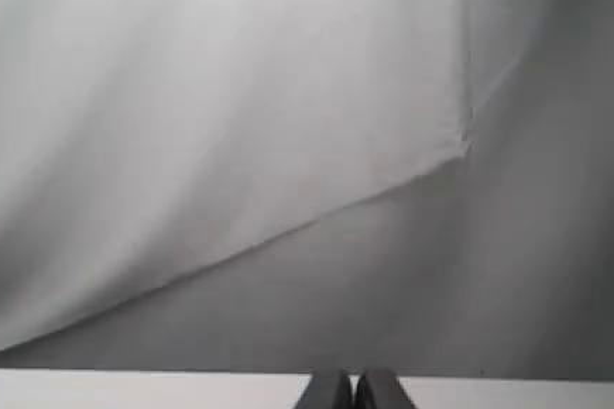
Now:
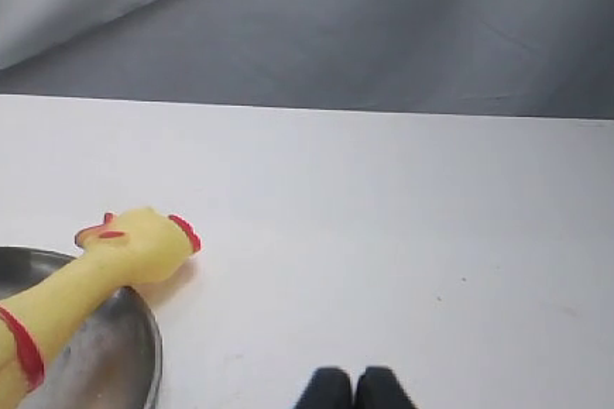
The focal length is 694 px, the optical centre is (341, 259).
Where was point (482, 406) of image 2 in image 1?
out of view
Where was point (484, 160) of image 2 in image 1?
out of view
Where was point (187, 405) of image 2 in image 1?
out of view
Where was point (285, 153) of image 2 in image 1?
out of view
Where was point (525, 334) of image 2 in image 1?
out of view
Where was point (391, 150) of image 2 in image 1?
out of view
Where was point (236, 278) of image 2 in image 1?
out of view
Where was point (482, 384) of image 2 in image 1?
out of view
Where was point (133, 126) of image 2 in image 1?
[178, 403]
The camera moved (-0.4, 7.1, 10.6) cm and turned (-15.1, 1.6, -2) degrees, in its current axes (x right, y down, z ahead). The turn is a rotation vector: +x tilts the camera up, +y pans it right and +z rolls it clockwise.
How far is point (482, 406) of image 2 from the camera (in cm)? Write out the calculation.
Match in image 1: out of view, so can't triangulate
Depth by eye ≈ 35.8 cm
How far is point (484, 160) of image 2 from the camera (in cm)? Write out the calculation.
Match in image 1: out of view, so can't triangulate
Depth by eye ≈ 58.9 cm
